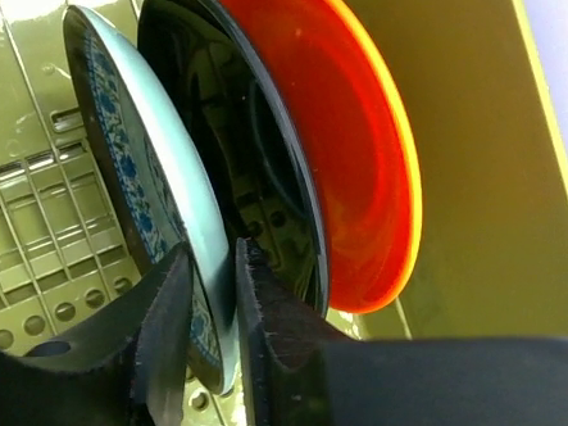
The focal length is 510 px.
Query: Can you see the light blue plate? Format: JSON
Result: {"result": true}
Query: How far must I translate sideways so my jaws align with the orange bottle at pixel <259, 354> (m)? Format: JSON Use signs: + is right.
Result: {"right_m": null}
